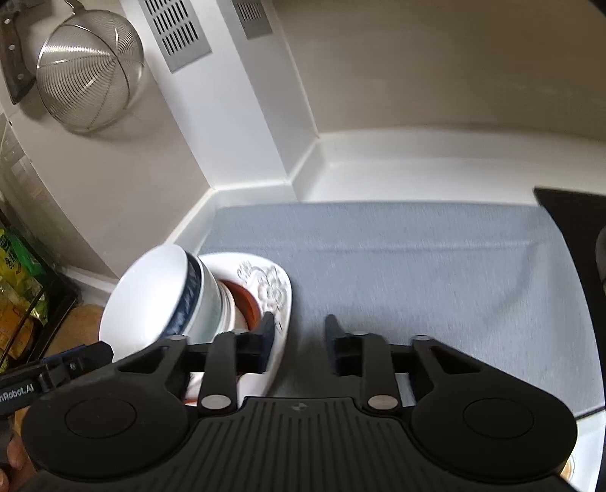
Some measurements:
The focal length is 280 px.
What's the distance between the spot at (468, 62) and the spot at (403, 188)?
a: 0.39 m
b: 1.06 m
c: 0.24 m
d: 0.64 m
c: 0.24 m
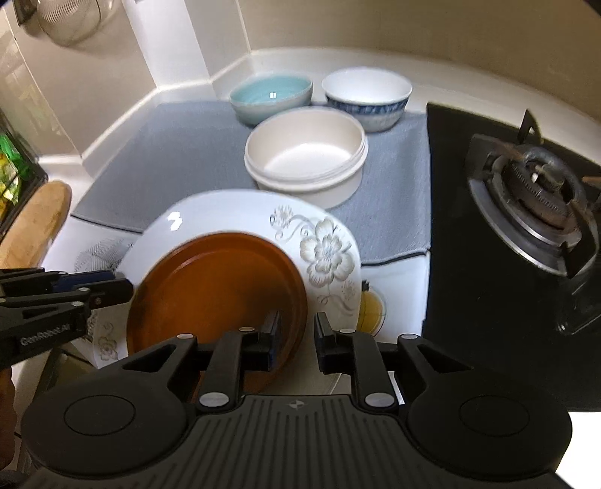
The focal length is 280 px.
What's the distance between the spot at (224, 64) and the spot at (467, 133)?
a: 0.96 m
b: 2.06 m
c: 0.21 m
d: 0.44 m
d: 0.44 m
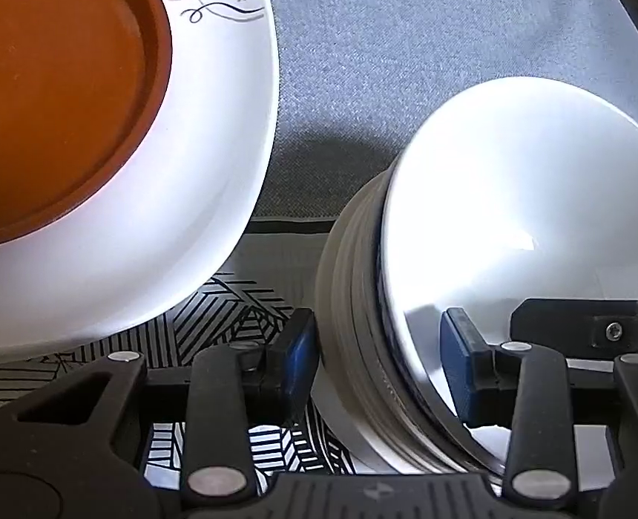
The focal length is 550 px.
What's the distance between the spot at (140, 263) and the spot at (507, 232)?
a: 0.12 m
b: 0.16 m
a: 0.12 m
